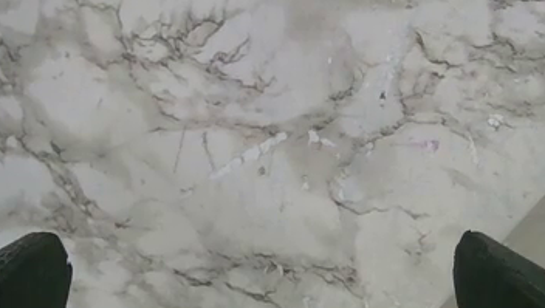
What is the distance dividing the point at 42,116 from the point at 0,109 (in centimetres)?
5.2

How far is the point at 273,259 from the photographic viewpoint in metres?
0.38

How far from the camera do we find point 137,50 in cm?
45.9

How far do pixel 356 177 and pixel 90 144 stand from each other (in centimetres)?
20.8

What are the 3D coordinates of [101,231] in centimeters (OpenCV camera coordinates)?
(-11.7, 5.3, 46.1)

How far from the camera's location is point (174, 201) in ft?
1.40

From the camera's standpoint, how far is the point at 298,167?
38.0cm

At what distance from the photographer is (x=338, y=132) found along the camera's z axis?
36.9 centimetres

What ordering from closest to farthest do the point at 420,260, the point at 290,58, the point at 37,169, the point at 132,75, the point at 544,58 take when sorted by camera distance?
the point at 544,58
the point at 420,260
the point at 290,58
the point at 132,75
the point at 37,169

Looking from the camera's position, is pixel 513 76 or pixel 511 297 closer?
pixel 511 297

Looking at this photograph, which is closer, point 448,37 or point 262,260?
point 448,37

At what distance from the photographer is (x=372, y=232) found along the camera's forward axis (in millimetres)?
352

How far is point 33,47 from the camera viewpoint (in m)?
0.52

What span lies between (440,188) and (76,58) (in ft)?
0.95

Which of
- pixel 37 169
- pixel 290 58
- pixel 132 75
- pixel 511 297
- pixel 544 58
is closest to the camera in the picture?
pixel 511 297

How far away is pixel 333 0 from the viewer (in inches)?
14.91

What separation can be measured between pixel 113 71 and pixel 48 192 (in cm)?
10.4

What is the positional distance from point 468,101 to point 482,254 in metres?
0.21

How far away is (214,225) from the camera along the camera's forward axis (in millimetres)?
408

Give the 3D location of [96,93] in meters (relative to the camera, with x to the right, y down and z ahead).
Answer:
(-0.124, -0.043, 0.477)

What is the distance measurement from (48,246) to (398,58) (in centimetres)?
25.2

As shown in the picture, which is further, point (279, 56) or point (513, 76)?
point (279, 56)

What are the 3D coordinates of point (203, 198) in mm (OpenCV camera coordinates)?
(-42, 28, 415)
